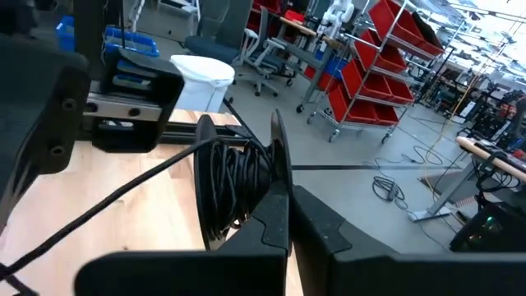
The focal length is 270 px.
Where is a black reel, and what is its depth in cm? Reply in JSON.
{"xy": [236, 173], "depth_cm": 11.8}
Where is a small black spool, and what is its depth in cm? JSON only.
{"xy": [280, 171], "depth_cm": 11.4}
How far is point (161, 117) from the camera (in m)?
0.157
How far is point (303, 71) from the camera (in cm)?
367.9
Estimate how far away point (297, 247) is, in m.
0.089
